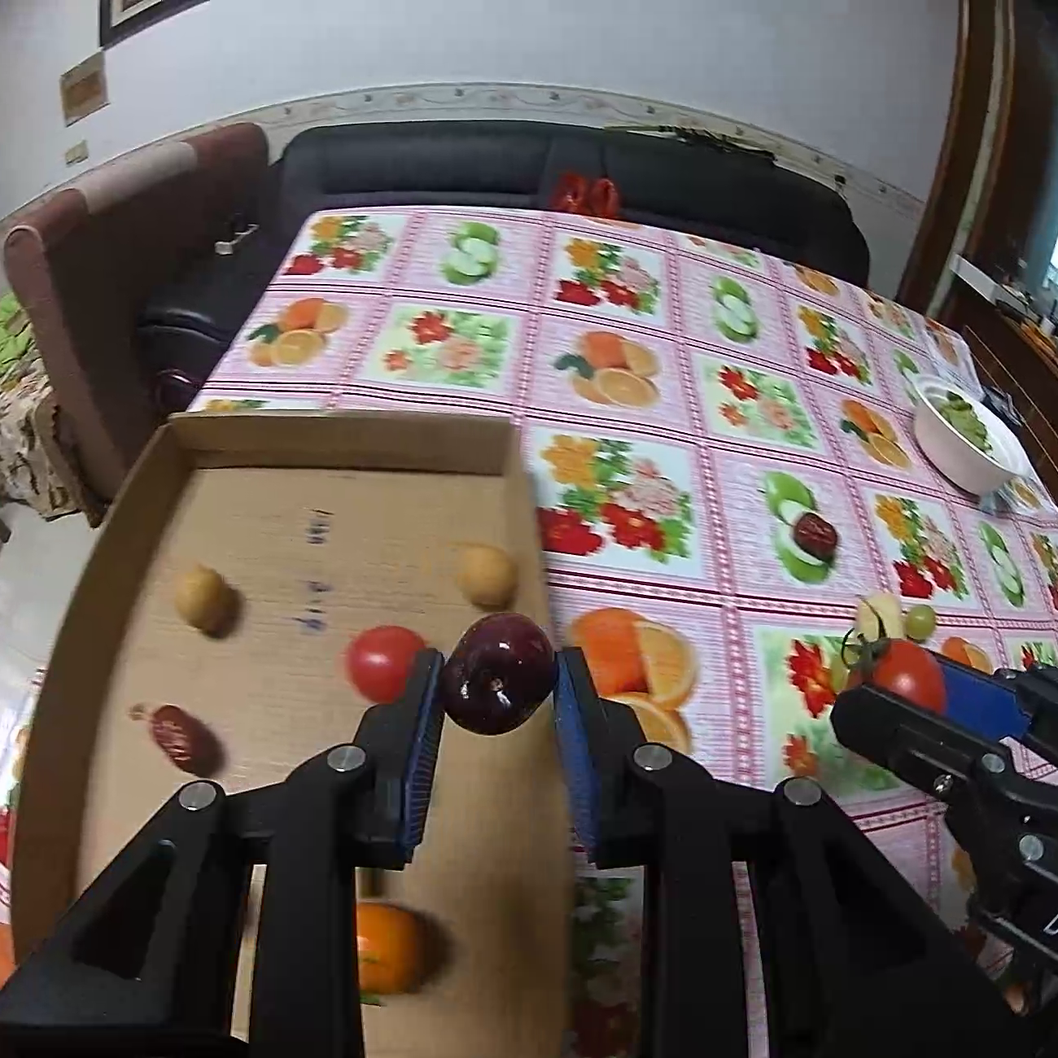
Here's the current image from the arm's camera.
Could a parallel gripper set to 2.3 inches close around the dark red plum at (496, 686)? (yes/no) Yes.
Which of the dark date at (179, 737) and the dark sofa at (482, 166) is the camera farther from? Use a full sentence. Ranking the dark date at (179, 737) and the dark sofa at (482, 166) by depth, the farther comes out as the dark sofa.
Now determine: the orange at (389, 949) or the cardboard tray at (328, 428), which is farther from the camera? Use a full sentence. Of the orange at (389, 949) and the cardboard tray at (328, 428), the more distant from the viewpoint is the cardboard tray.
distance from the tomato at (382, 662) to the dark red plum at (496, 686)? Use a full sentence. Measured point to point, the tomato at (382, 662) and the dark red plum at (496, 686) are 3.2 inches apart.
